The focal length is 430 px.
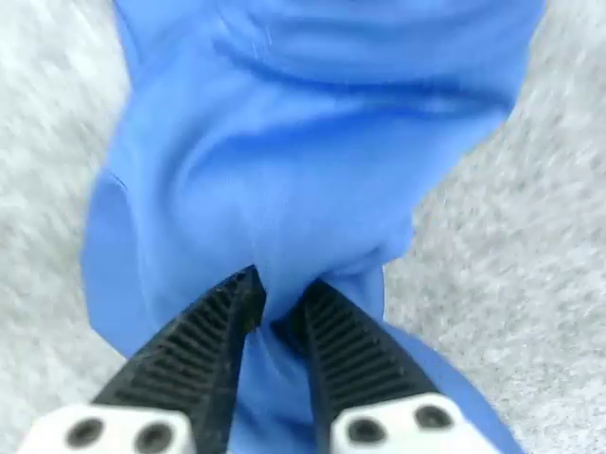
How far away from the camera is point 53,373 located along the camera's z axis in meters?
0.211

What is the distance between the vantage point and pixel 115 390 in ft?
0.276

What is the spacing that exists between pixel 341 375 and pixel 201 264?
74 millimetres

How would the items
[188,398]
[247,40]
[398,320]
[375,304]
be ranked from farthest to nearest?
[398,320], [375,304], [247,40], [188,398]

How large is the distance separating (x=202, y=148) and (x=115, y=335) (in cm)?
9.2

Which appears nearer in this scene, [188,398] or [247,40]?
[188,398]

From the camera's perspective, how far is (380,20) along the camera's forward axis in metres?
0.127

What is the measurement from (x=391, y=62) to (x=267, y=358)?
0.101 meters

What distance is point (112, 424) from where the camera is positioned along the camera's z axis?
74 millimetres

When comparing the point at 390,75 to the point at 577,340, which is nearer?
the point at 390,75

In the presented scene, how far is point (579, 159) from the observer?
171mm

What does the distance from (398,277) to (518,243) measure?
5.3 cm

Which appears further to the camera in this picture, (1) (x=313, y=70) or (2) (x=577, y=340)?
(2) (x=577, y=340)

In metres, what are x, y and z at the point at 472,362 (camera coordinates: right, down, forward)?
(0.086, 0.070, 0.211)

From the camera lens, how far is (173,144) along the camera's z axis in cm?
13.9

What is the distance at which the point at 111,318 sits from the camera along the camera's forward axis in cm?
17.6

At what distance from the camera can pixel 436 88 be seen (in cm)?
13.8

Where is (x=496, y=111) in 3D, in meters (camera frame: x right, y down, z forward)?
(0.066, -0.036, 0.143)

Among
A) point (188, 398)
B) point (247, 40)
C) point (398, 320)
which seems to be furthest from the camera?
point (398, 320)

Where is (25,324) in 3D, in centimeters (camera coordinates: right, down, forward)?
(-12.6, 4.9, 19.9)

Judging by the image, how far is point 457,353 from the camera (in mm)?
209
